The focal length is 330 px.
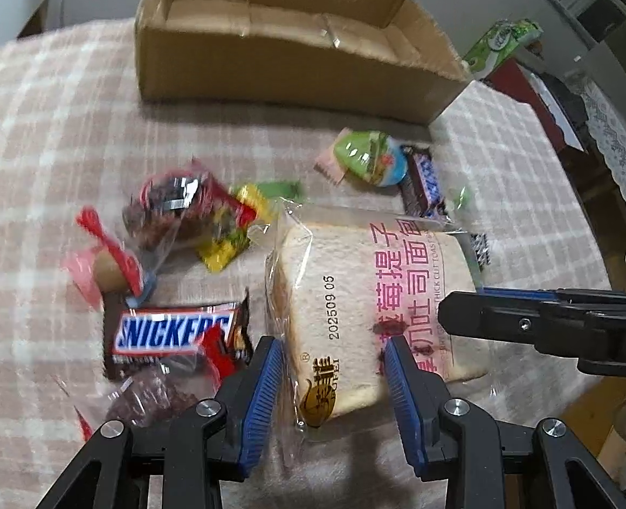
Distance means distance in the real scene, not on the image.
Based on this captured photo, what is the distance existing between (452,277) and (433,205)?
92 mm

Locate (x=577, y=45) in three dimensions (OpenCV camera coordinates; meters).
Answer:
(0.903, -0.745, 0.698)

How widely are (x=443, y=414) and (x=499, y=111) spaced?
43.2cm

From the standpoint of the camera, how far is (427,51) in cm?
27.2

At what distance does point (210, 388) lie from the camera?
13.8cm

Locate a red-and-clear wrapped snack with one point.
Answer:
[180,213]

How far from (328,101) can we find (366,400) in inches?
8.13

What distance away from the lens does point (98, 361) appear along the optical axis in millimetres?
131

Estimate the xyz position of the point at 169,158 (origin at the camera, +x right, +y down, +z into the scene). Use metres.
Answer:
(-0.089, -0.058, 0.184)

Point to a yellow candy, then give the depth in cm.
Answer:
(228, 246), 17.4 cm

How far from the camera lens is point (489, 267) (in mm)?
243

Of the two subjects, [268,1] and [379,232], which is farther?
[268,1]

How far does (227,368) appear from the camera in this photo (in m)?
0.135

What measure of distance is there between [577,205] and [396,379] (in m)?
0.460

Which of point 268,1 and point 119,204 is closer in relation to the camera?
point 119,204

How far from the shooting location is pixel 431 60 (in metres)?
0.269

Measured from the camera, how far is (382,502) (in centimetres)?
14.7

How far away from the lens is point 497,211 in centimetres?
27.8

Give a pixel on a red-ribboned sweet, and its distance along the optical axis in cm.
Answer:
(104, 262), 13.9 cm

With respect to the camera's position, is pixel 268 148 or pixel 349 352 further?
pixel 268 148
